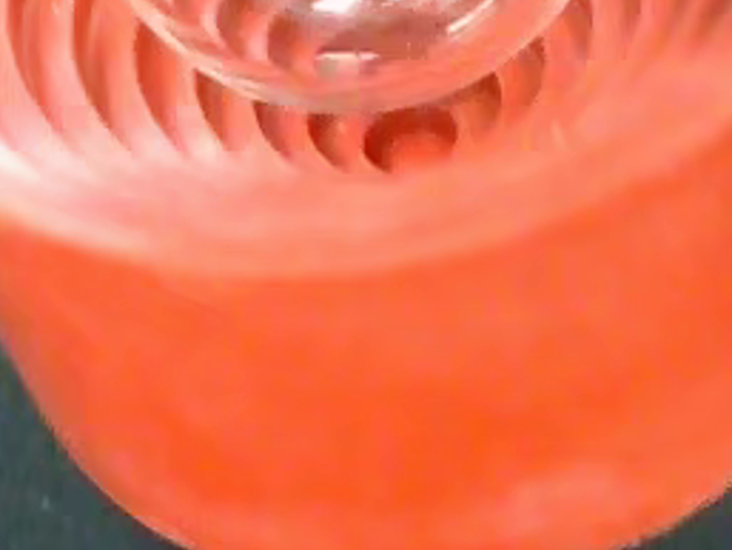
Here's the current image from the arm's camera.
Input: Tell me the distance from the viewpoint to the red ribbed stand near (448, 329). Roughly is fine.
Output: 131 mm
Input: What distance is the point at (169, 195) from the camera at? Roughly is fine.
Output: 146 mm
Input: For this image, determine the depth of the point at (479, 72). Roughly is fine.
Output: 149 mm
